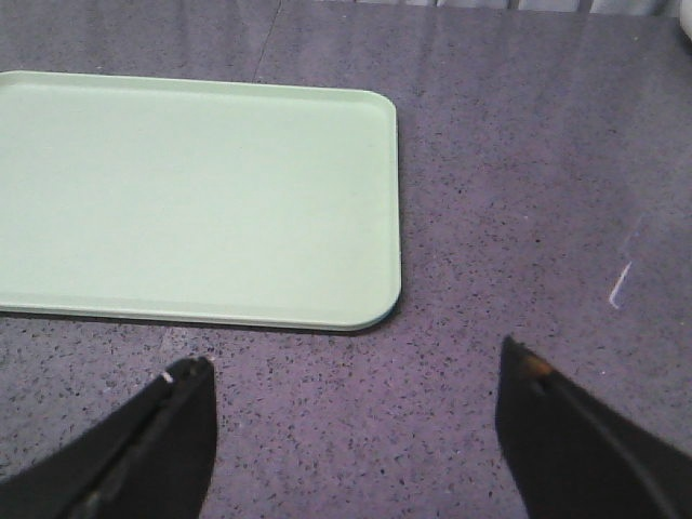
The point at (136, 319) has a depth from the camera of 317 millimeters.
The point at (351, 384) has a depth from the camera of 290 millimeters.
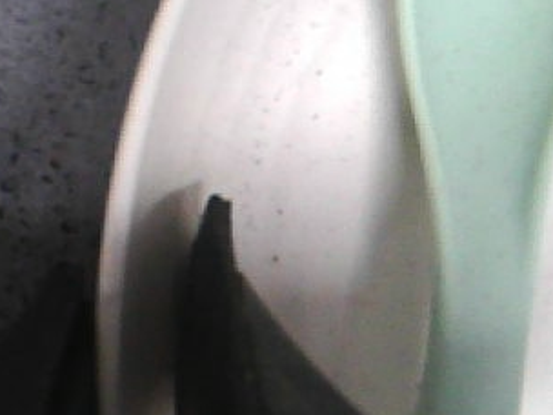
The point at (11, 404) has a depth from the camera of 84 millimeters.
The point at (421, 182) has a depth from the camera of 154 millimeters.
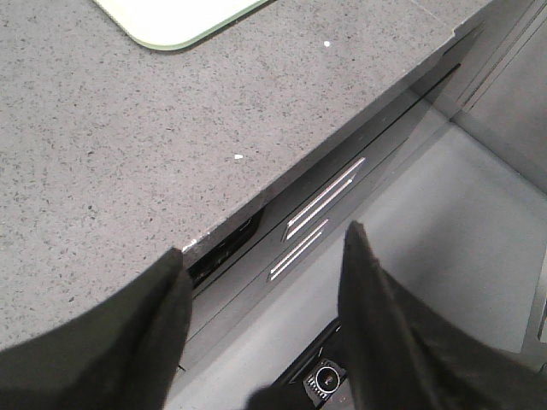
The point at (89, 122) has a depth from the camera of 304 millimeters.
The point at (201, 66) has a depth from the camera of 338 millimeters.
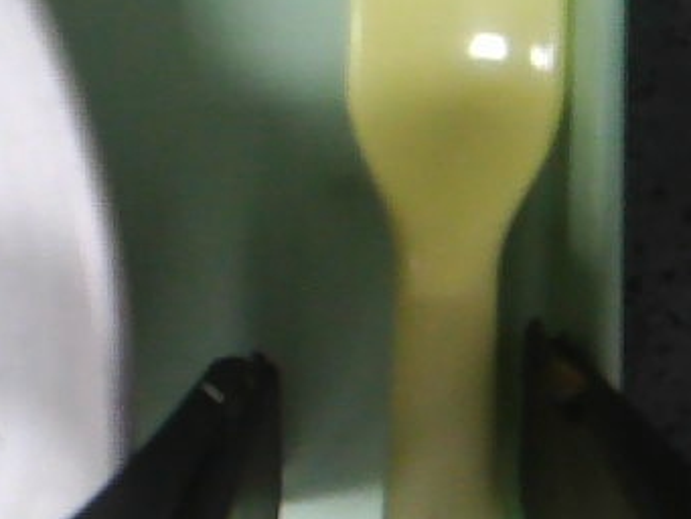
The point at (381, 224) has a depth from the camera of 121 millimeters.
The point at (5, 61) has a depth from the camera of 112 millimeters.
